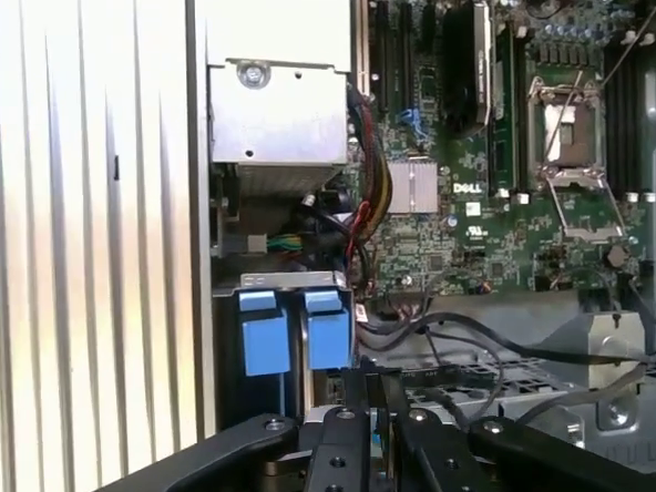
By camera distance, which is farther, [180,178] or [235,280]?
[180,178]

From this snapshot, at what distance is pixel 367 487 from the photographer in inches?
3.17

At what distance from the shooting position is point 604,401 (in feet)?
1.02

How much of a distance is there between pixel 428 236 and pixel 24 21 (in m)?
0.35

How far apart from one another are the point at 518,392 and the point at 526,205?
16.9cm

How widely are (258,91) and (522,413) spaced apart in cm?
26.2

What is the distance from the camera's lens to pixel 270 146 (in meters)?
0.20

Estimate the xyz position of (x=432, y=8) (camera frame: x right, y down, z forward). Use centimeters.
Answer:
(8.8, -20.0, 36.8)

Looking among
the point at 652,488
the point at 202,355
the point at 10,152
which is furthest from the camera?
the point at 10,152

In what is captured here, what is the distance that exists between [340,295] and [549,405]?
0.520 ft

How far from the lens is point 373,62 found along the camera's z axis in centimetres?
35.6

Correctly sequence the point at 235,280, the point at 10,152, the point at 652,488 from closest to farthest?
1. the point at 652,488
2. the point at 235,280
3. the point at 10,152

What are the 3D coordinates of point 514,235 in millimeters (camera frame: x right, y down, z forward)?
(166, -9, 387)

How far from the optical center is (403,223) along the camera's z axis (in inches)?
14.36

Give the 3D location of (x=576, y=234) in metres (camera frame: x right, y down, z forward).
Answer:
(0.210, -0.010, 0.364)

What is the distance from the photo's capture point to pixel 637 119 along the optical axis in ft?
1.34

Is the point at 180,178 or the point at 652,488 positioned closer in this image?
the point at 652,488

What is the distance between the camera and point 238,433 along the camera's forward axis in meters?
0.10

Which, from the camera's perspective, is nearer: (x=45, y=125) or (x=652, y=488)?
(x=652, y=488)

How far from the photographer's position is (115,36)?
1.128ft

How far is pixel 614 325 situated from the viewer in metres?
0.31

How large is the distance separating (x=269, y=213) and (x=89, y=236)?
139 mm

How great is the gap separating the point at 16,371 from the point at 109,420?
7.6cm
